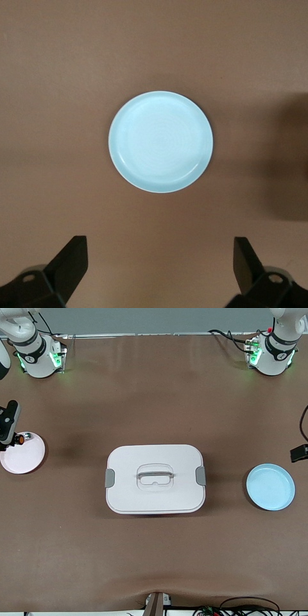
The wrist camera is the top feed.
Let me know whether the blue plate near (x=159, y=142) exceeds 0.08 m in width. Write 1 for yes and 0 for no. 1
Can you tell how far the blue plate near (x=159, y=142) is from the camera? 18.0 in
